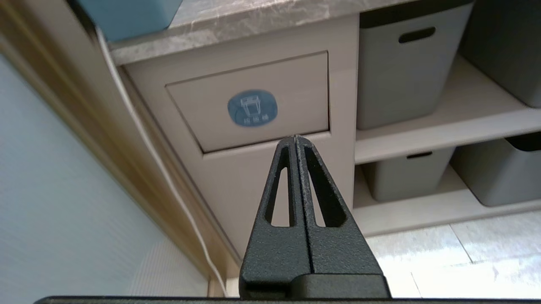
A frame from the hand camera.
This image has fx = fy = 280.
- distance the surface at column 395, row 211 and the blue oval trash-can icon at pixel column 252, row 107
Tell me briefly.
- About 75.4 centimeters, straight-line.
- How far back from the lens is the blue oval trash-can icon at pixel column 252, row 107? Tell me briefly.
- About 56.4 centimeters.
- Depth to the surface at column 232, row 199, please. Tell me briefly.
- That's 75.5 centimeters.
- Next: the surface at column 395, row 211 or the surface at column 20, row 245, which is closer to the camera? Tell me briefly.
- The surface at column 20, row 245 is closer.
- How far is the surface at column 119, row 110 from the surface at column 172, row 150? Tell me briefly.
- About 14.7 centimeters, straight-line.
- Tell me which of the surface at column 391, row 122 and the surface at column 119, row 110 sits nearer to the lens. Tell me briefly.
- Looks like the surface at column 119, row 110.
